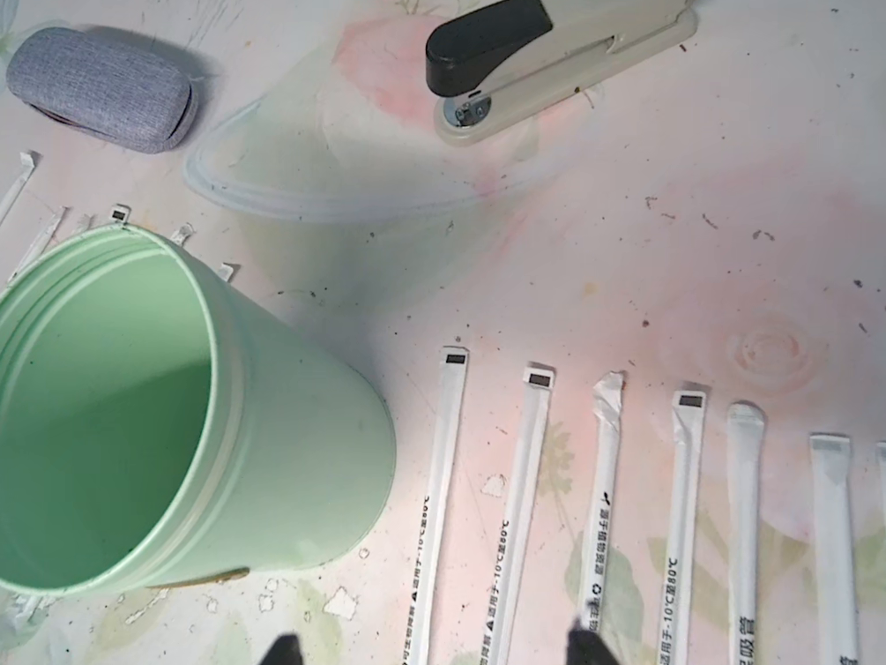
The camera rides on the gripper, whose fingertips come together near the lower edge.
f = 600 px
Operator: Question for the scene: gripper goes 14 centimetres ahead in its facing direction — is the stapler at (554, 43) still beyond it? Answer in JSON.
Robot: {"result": true}
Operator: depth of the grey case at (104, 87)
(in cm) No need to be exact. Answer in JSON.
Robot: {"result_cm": 41}
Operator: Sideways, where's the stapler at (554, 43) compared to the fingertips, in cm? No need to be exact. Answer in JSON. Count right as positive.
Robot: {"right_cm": 7}
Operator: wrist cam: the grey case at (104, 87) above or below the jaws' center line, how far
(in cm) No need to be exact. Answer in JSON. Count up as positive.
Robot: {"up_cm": 4}
